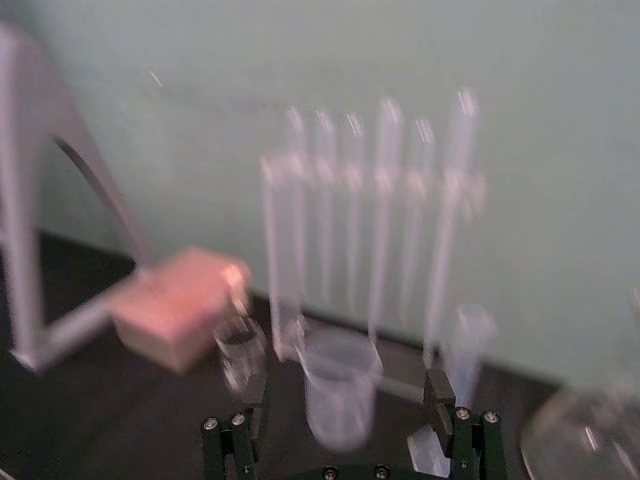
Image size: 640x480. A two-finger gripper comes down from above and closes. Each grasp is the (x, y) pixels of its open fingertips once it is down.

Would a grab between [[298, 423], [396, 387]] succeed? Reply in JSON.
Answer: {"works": true}

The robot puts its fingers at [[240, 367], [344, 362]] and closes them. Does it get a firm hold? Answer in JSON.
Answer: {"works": false, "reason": "finger_hits_object"}

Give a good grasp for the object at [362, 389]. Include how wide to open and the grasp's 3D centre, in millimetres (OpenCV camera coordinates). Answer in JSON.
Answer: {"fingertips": [[287, 385], [390, 389]], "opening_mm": 77, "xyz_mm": [11, 106, 295]}

